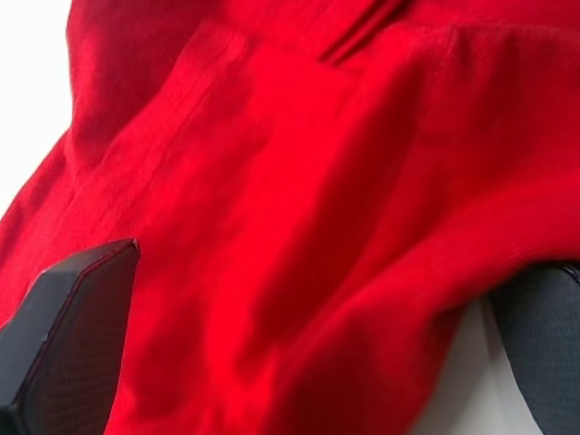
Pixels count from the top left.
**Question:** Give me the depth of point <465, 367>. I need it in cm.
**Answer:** About 9.3 cm from the camera.

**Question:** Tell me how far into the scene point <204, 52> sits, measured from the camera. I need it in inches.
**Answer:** Maybe 6.0 in.

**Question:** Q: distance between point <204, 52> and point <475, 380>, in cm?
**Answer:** Straight line: 11.7 cm.

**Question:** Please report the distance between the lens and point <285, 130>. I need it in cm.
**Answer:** 12.8 cm from the camera.

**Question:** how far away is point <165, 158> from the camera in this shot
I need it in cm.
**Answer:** It's roughly 14.1 cm from the lens.

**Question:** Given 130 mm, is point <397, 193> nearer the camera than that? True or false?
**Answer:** True.

